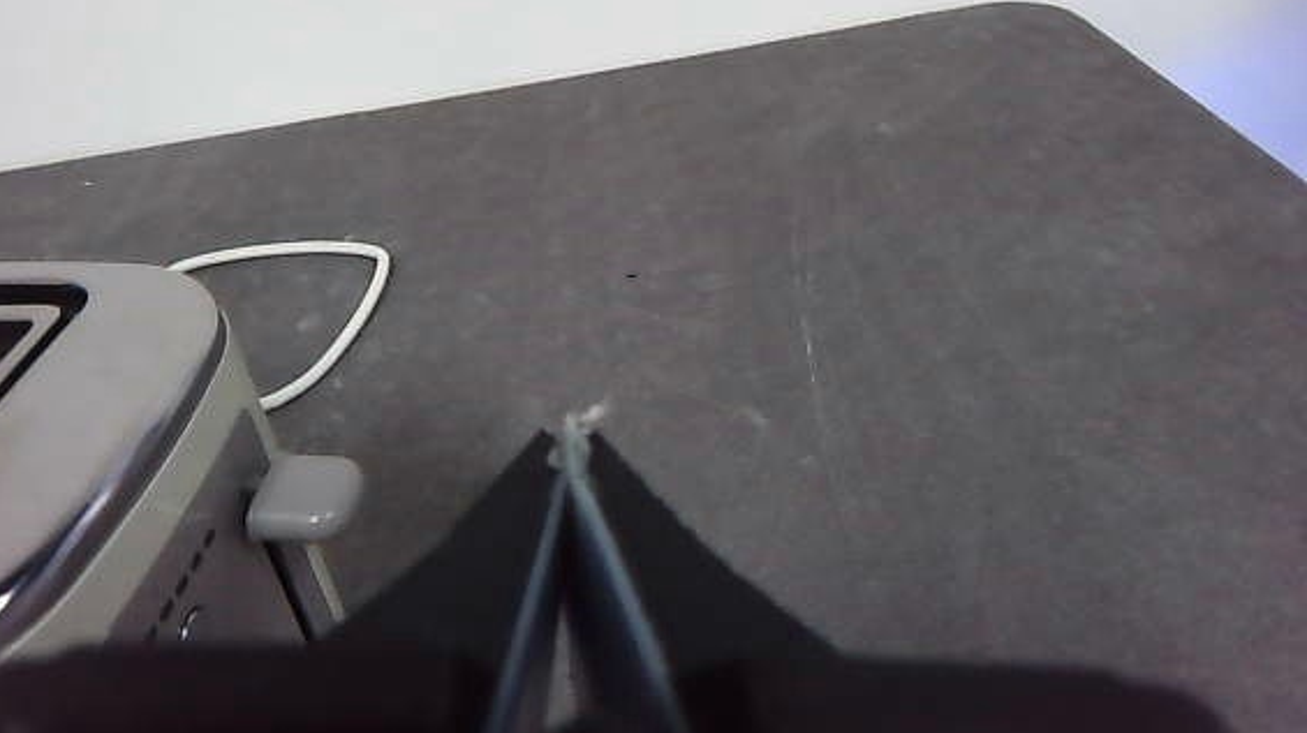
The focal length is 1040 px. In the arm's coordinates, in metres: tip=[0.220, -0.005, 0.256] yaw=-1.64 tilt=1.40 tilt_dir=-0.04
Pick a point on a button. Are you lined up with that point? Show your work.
Button: at (304, 498)
Spot straight below the gripper: below the picture
Error right in the picture ≈ -0.095 m
Error up in the picture ≈ 0.115 m
Picture right, in the arm's axes = (cos(yaw), sin(yaw)) = (cos(-1.64), sin(-1.64)) = (-0.069, -0.998)
Picture up, in the arm's axes = (-sin(yaw), cos(yaw)) = (0.998, -0.069)
Move = error right × picture right + error up × picture up = -0.095 × (-0.069, -0.998) + 0.115 × (0.998, -0.069) = (0.121, 0.087) m
Goal = tip + move = (0.220, -0.005) + (0.121, 0.087) = (0.341, 0.082) m
Distance to move = √(0.121² + 0.087²) = 0.149 m
Lined up (within 0.02 m)? 0.149 ≥ 0.02, so no
